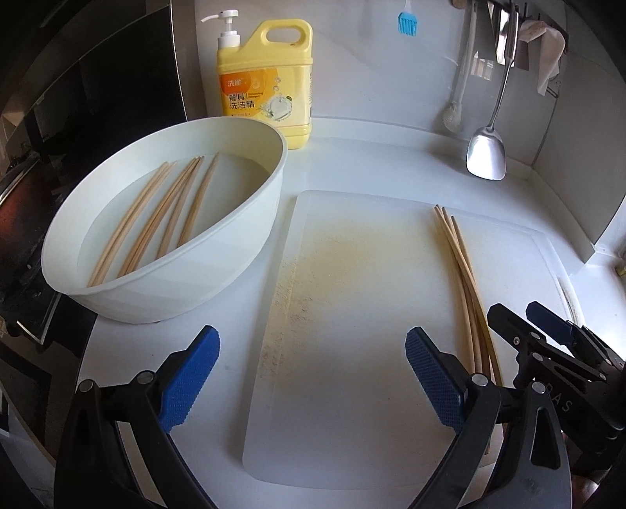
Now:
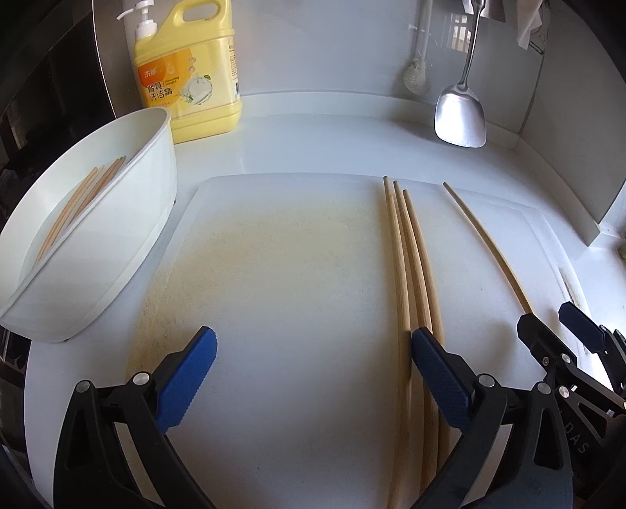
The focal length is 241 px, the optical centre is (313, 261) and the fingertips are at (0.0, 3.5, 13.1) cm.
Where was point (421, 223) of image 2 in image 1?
[464, 243]
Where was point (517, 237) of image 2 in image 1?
[527, 254]
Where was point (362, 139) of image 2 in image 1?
[412, 170]
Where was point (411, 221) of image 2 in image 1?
[459, 243]
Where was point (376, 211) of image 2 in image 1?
[433, 234]
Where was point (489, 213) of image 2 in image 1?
[508, 236]
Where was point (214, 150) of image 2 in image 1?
[291, 164]
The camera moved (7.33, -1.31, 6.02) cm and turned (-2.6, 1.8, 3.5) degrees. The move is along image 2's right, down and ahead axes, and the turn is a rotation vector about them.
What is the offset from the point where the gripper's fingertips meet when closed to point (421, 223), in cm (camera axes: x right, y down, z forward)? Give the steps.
Match in image 1: (464, 243)
Lens distortion: too large to triangulate
Estimated depth ≈ 16.5 cm
Right of the camera ≈ 8.1 cm
Down from the camera ≈ -2.9 cm
From the fingertips = (right, down, depth) − fingertips = (8.1, -2.9, 16.5) − (0.0, 3.5, 13.1) = (8.1, -6.4, 3.4) cm
Is that point where the fingertips would close? no
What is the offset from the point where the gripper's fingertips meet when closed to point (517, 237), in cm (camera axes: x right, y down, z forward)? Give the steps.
Match in image 1: (527, 254)
Lens distortion: too large to triangulate
Estimated depth ≈ 16.3 cm
Right of the camera ≈ 19.0 cm
Down from the camera ≈ -2.3 cm
From the fingertips = (right, down, depth) − fingertips = (19.0, -2.3, 16.3) − (0.0, 3.5, 13.1) = (19.0, -5.8, 3.2) cm
Is that point where the fingertips would close? no
